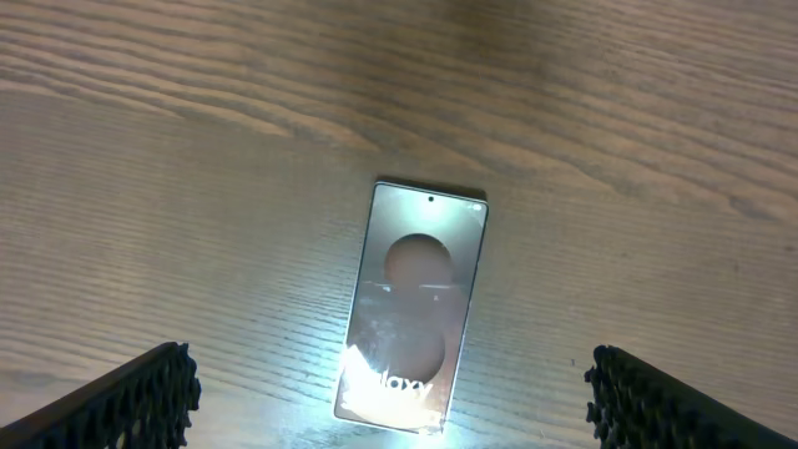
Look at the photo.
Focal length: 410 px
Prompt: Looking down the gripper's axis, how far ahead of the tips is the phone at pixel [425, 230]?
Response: 0.166 meters

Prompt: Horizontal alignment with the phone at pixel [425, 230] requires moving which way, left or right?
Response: right

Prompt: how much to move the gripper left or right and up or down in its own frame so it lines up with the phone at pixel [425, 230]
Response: 0.016 meters right / 0.047 meters down

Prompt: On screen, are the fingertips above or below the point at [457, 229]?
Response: below

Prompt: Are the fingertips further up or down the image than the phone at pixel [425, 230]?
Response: down

